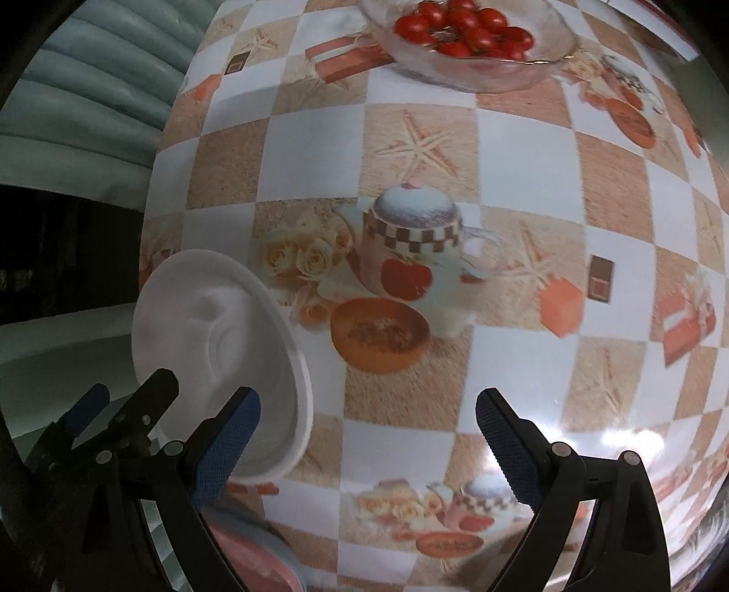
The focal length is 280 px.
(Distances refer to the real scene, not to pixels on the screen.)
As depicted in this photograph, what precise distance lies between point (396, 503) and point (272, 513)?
107 mm

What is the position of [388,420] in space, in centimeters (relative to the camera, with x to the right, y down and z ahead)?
(1.3, 6.1, 14.9)

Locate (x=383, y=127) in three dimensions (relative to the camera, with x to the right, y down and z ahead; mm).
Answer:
(10, -103, 134)

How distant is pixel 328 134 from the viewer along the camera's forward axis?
0.141m

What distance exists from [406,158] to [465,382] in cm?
12.4

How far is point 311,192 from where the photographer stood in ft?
0.480

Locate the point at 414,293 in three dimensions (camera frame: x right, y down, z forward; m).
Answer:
(0.024, -0.009, 0.140)

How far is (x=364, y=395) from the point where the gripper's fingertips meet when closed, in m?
0.024

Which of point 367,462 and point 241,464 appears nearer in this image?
point 241,464

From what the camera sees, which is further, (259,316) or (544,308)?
(259,316)

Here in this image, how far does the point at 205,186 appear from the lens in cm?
16.0

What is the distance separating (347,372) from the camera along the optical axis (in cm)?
15.2

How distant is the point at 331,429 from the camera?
15.7 cm

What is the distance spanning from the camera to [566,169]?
4.51 inches

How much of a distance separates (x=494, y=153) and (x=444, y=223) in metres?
0.052

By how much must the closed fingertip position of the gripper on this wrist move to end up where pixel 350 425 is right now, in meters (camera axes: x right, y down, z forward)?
(-0.010, 0.030, 0.025)

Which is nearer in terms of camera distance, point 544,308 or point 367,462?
point 544,308

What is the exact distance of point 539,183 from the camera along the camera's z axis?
0.394 ft

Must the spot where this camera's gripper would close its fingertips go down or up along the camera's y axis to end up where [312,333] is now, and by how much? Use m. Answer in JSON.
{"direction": "up", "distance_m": 0.024}

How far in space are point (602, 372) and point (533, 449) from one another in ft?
0.346

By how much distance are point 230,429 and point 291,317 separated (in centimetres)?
8.2

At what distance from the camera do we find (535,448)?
0.066 m

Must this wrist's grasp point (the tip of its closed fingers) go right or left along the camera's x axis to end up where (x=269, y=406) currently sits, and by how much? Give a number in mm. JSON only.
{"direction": "left", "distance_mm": 62}

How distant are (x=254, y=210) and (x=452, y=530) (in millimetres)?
253

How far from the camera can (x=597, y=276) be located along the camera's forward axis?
4.61 inches
